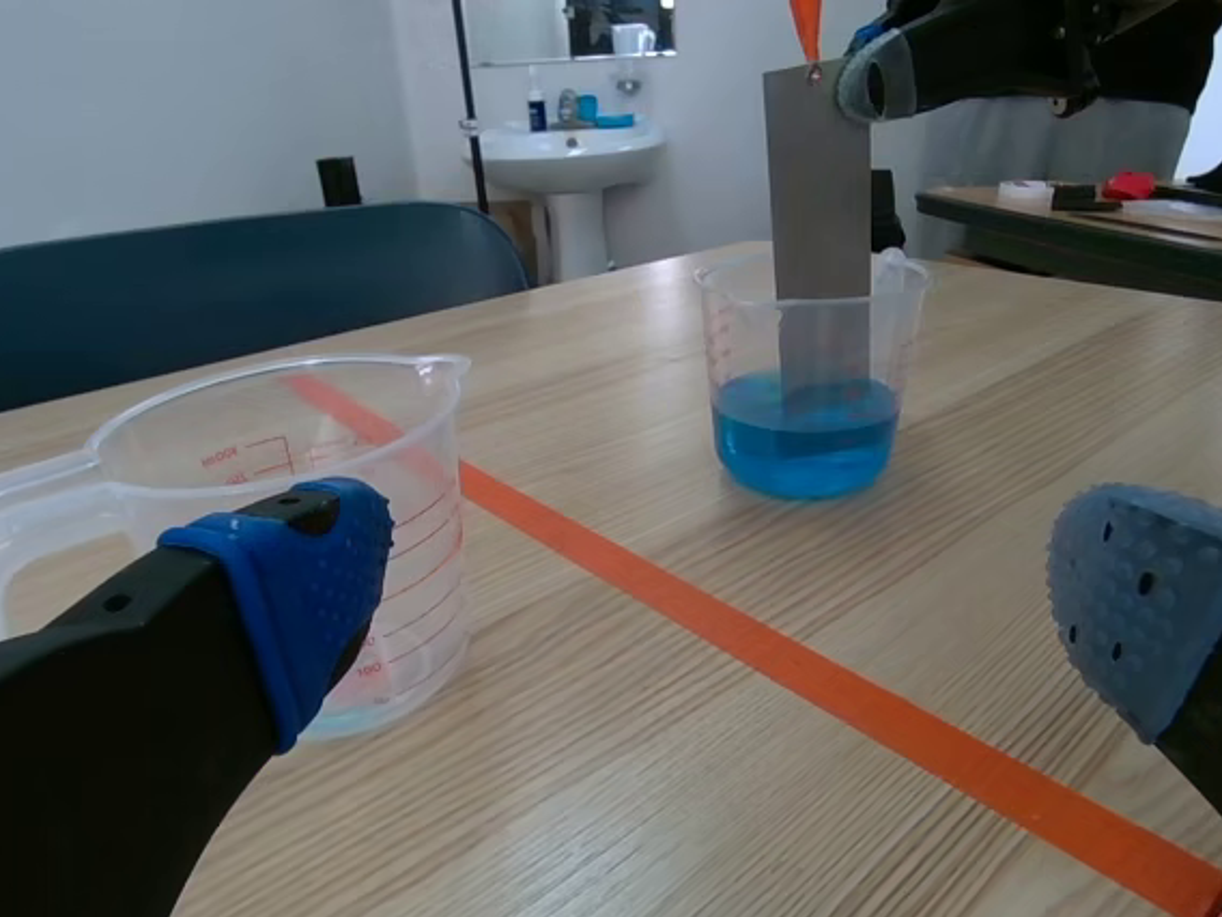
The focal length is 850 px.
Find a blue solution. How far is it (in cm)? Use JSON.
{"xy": [820, 446], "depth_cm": 33.7}
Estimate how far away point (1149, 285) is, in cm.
76.2
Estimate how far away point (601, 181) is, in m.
2.412
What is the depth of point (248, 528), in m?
0.087
